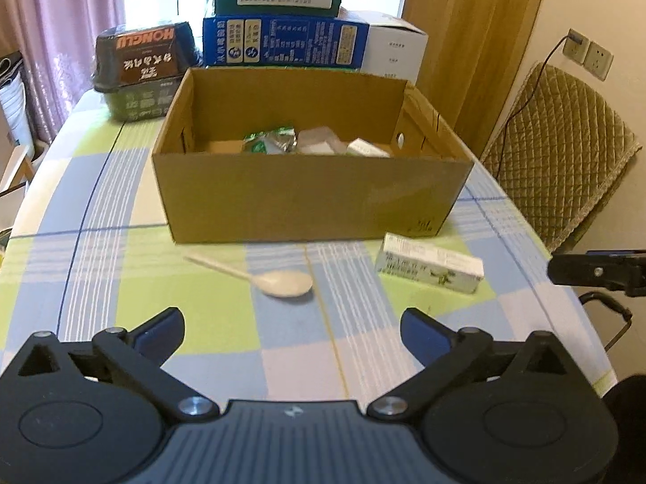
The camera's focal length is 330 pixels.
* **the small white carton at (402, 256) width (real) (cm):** 4.3
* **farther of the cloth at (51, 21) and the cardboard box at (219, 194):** cloth
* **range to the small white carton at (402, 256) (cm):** 34.6
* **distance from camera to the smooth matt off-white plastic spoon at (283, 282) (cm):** 33.8
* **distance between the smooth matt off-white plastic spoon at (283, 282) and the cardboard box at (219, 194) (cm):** 11.0
